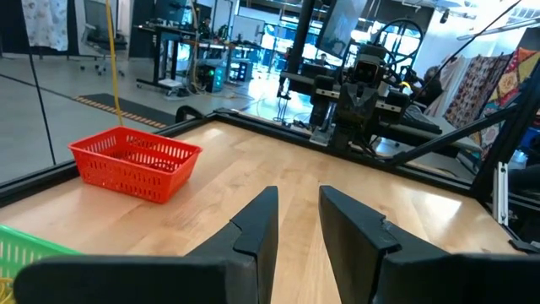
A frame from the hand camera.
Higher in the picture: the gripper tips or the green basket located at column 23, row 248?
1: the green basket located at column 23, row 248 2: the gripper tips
2: the gripper tips
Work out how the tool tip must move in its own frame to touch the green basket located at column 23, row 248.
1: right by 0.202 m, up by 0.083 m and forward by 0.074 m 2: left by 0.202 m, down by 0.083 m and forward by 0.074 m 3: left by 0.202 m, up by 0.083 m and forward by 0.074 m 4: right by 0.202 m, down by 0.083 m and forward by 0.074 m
2: left by 0.202 m, down by 0.083 m and forward by 0.074 m
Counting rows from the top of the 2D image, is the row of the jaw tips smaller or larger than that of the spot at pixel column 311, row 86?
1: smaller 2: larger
2: larger
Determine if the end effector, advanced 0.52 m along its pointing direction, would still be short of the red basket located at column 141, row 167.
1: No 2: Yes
1: No
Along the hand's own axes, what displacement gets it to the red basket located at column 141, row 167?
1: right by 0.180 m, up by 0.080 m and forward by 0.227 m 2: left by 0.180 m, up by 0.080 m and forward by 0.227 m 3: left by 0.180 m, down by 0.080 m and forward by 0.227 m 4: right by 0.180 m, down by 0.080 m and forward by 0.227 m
3: left by 0.180 m, down by 0.080 m and forward by 0.227 m
